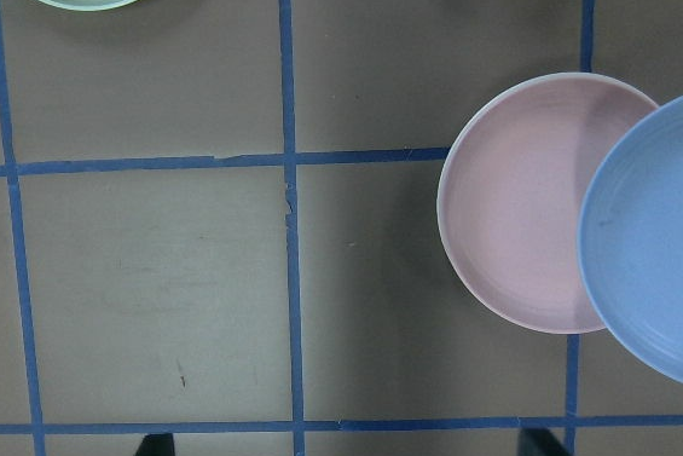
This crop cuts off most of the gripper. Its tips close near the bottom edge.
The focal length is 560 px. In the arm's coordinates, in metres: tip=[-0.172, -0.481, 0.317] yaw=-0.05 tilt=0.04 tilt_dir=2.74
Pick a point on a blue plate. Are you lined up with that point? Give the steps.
Blue plate: at (630, 228)
Going straight down, the gripper lands at: (330, 270)
Error right in the picture: about 0.220 m
Error up in the picture: about 0.038 m
Picture right, in the arm's axes = (cos(yaw), sin(yaw)) = (cos(-0.05), sin(-0.05)) = (0.999, -0.050)
Picture up, in the arm's axes = (-sin(yaw), cos(yaw)) = (0.050, 0.999)
Move = error right * picture right + error up * picture up = 0.220 * (0.999, -0.050) + 0.038 * (0.050, 0.999) = (0.222, 0.027) m
New position = tip + move = (-0.172, -0.481) + (0.222, 0.027) = (0.050, -0.454) m
Length of the move = sqrt(0.222^2 + 0.027^2) = 0.224 m
Lined up (within 0.02 m)? 0.224 >= 0.02, so no
